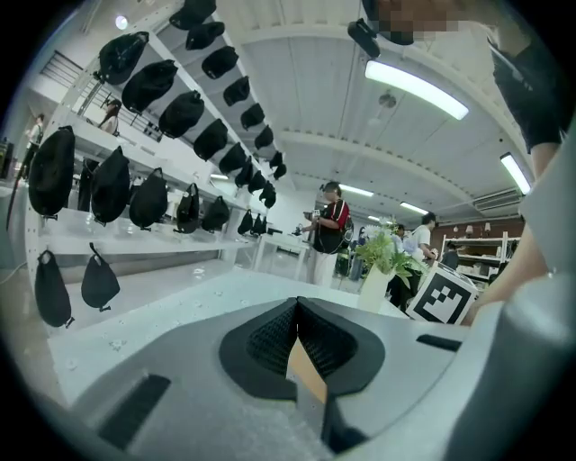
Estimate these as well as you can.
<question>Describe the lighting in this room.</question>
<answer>The room is brightly lit by long white ceiling lights.</answer>
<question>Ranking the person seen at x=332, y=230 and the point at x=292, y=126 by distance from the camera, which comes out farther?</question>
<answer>The point at x=292, y=126.</answer>
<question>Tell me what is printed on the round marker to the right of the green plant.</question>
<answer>The marker is square, not round</answer>
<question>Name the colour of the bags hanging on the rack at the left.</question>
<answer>Black</answer>
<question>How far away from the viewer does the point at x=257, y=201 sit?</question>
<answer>Approximately 1.55 m.</answer>
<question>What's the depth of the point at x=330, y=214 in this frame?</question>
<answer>Approximately 1.61 m.</answer>
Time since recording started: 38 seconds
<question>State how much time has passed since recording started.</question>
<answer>38 seconds have passed since recording started.</answer>
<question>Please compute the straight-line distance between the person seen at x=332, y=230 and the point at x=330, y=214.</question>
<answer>Approximately 0.20 m.</answer>
